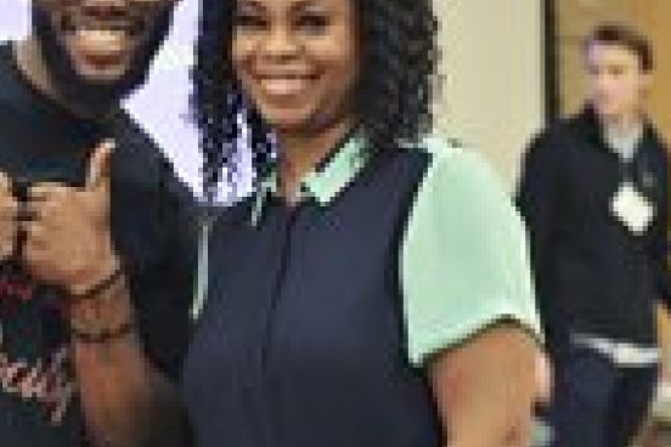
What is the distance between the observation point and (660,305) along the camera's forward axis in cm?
654

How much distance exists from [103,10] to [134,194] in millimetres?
183

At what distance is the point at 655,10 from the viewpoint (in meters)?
7.74

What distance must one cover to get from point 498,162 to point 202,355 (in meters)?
5.21

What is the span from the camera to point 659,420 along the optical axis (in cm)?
626

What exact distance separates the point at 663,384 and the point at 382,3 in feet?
16.4

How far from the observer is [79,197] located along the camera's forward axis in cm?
173

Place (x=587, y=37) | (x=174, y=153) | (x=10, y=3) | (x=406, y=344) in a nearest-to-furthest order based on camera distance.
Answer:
(x=406, y=344) < (x=174, y=153) < (x=10, y=3) < (x=587, y=37)

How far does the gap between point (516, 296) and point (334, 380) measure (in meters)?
0.15

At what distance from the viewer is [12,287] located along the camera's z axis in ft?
5.80

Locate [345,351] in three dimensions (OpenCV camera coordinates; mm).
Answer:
(8, 96, 1612)

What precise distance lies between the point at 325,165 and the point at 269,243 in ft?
0.25

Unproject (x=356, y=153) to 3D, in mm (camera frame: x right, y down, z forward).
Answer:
(17, -55, 1693)

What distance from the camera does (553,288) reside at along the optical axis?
581 centimetres

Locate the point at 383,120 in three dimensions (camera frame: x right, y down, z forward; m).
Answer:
(0.04, -0.08, 1.67)

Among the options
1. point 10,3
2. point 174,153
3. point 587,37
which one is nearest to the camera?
point 174,153

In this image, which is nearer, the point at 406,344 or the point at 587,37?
the point at 406,344

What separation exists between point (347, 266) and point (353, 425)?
0.40 ft

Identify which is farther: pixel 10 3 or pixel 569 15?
pixel 569 15

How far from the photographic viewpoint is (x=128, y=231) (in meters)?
1.84

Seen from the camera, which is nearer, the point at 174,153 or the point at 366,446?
the point at 366,446

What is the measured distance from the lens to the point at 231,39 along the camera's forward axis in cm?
175

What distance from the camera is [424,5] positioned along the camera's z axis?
5.62ft
